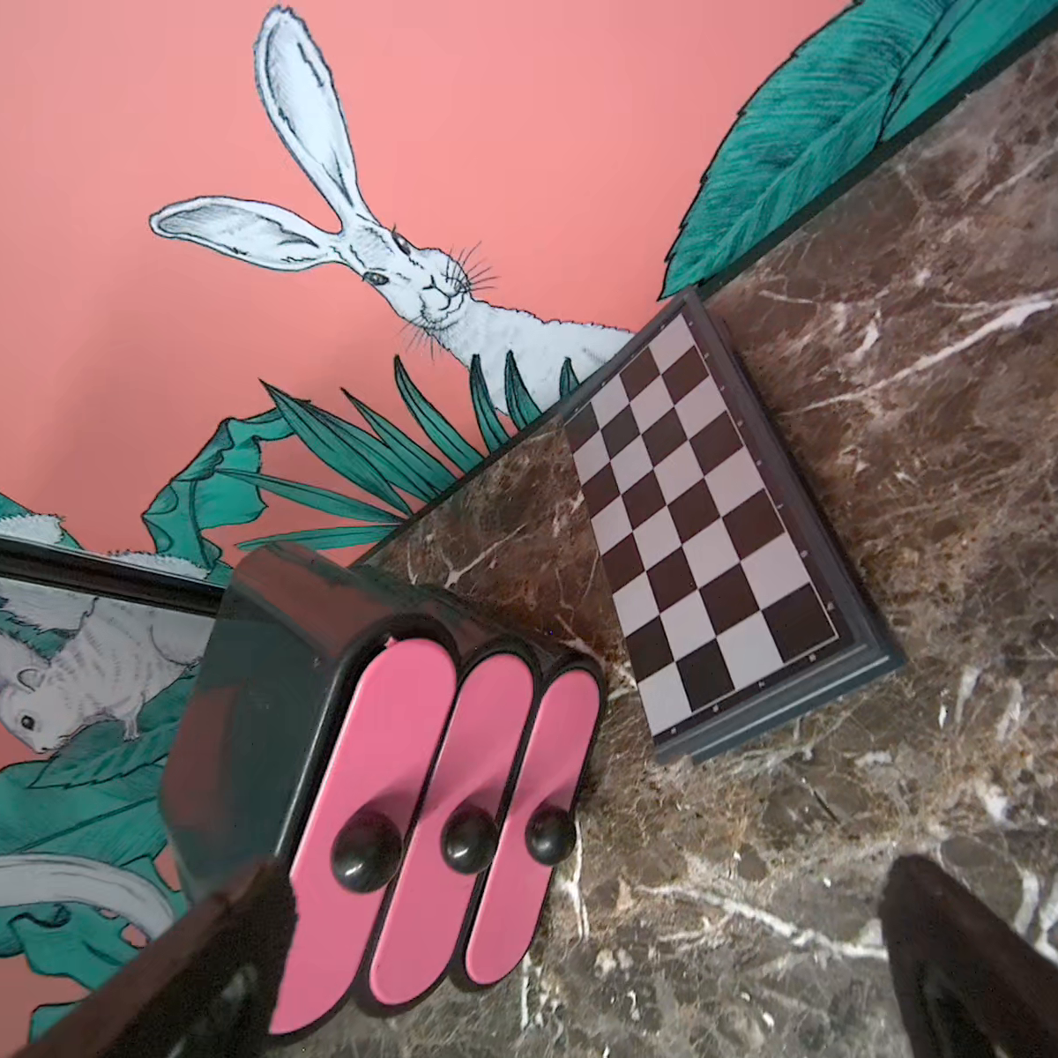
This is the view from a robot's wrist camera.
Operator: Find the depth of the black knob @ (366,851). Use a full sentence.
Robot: Looking through the camera, the black knob @ (366,851) is about 10.6 inches away.
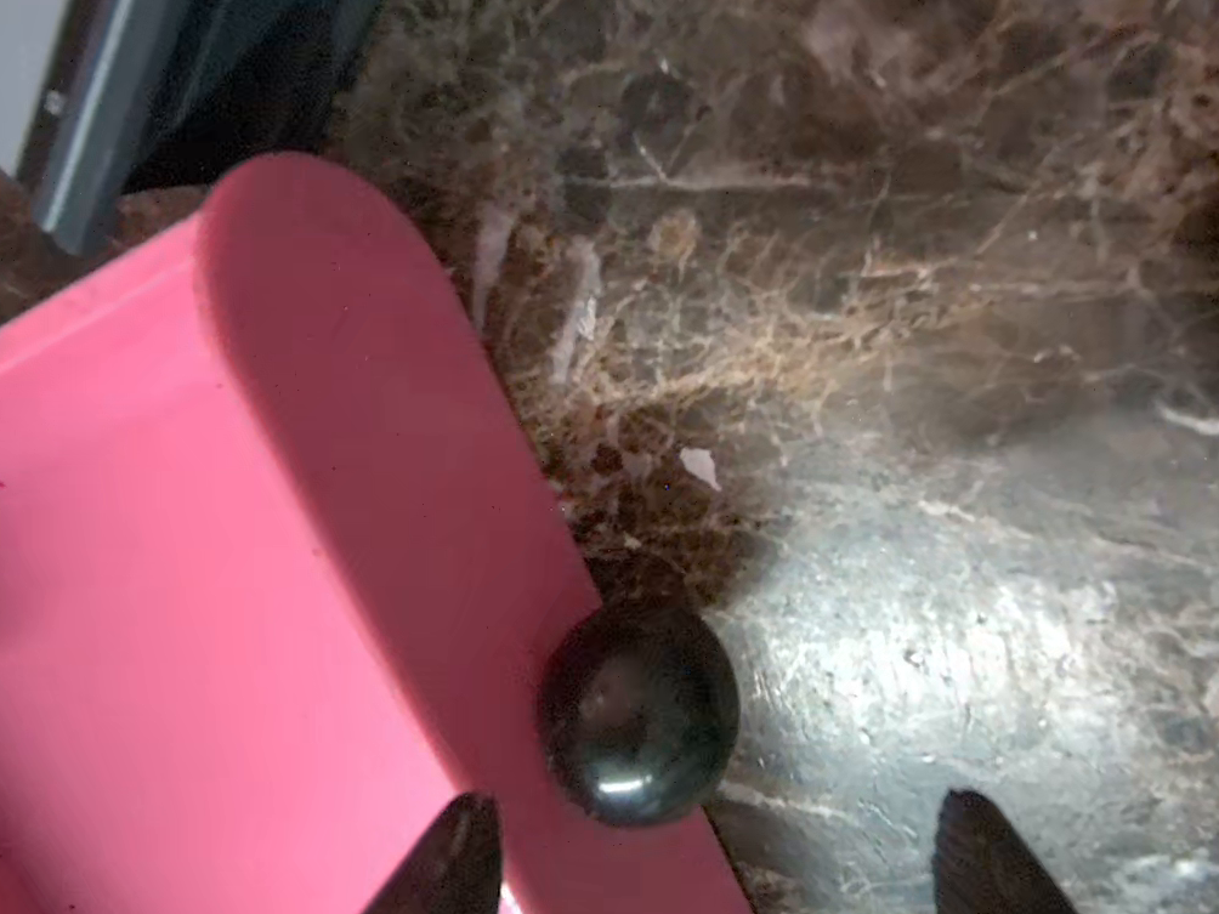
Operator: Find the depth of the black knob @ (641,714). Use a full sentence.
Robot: Looking through the camera, the black knob @ (641,714) is about 4.6 inches away.
